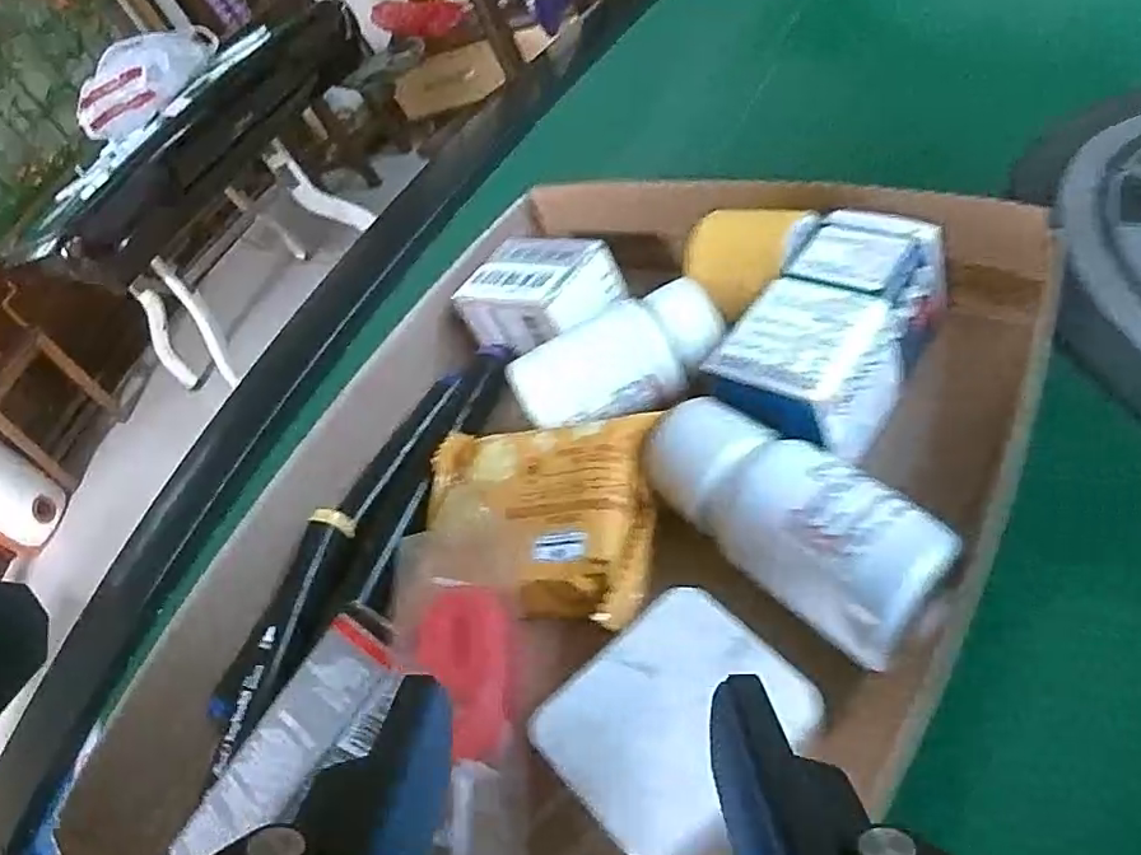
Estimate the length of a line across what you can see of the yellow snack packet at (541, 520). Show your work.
Physical size ≈ 4.8 cm
Endpoints: (533, 618), (549, 430)
Size in pixels = √((549 − 533)² + (618 − 430)²) = 189 px
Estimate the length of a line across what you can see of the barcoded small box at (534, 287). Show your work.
Physical size ≈ 5.3 cm
Endpoints: (466, 323), (607, 249)
Size in pixels = √((607 − 466)² + (323 − 249)²) = 159 px
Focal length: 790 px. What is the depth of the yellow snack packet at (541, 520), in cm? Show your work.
Distance = focal length × physical size / size in pixels = 790 × 4.8 / 189 = 20.1 cm
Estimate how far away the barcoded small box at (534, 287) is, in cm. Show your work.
Distance = focal length × physical size / size in pixels = 790 × 5.3 / 159 = 26.3 cm
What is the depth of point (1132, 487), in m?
0.166
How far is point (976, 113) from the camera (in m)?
0.276
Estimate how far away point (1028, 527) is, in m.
0.175
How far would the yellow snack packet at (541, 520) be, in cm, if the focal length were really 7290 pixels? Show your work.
Distance = focal length × physical size / size in pixels = 7290 × 4.8 / 189 = 185.1 cm
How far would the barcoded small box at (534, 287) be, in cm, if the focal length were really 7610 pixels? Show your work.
Distance = focal length × physical size / size in pixels = 7610 × 5.3 / 159 = 253.7 cm
